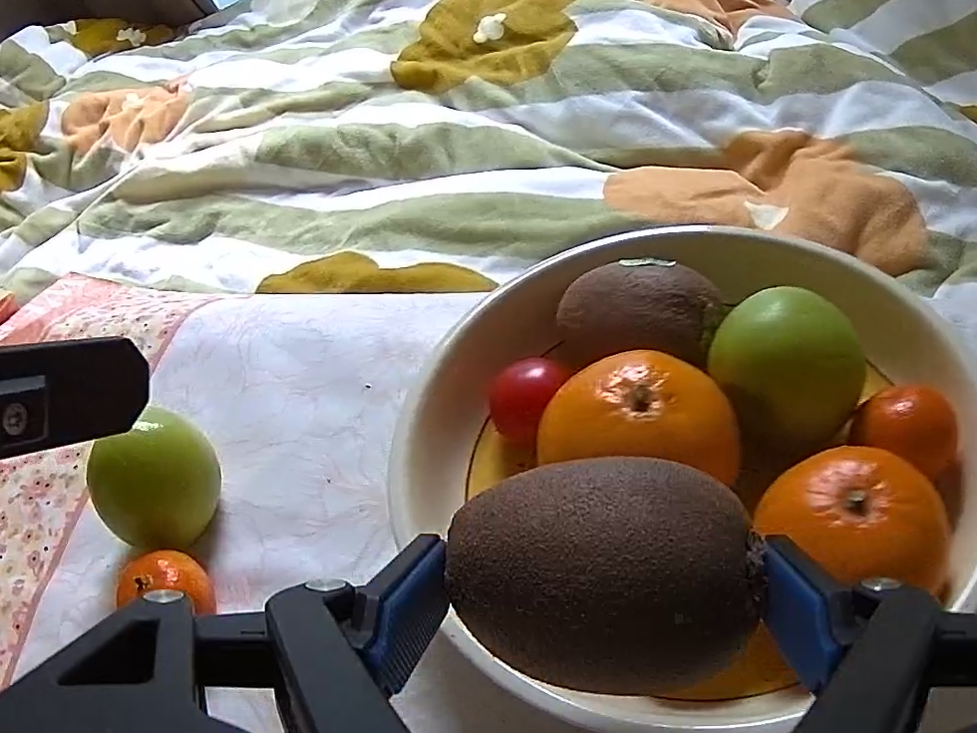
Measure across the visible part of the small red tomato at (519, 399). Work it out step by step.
Physical size ~ 3.0 cm
Edge pixels: (501, 434), (542, 358)
Size in the image = sqrt((542 - 501)**2 + (434 - 358)**2) = 86 px
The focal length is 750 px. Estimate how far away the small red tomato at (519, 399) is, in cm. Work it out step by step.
Depth = focal length * physical size / size in the image = 750 * 3.0 / 86 = 26.2 cm
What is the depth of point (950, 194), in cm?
60.8
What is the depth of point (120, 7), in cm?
122.1
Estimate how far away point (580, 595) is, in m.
0.12
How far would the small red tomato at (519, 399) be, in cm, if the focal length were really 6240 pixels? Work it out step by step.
Depth = focal length * physical size / size in the image = 6240 * 3.0 / 86 = 217.7 cm
